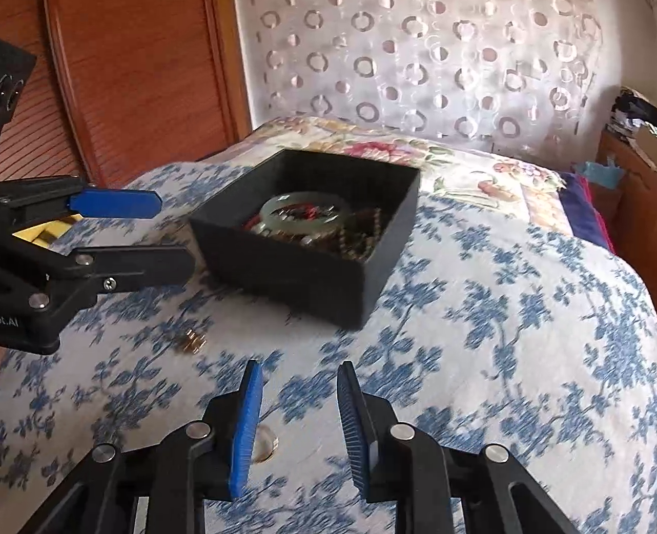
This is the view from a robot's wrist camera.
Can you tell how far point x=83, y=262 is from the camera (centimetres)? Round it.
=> 9 cm.
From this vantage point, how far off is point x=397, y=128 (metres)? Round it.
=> 1.94 m.
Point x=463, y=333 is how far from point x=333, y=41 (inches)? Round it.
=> 84 in.
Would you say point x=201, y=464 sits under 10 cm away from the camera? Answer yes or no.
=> Yes.
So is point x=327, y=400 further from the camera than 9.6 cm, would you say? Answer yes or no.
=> Yes.
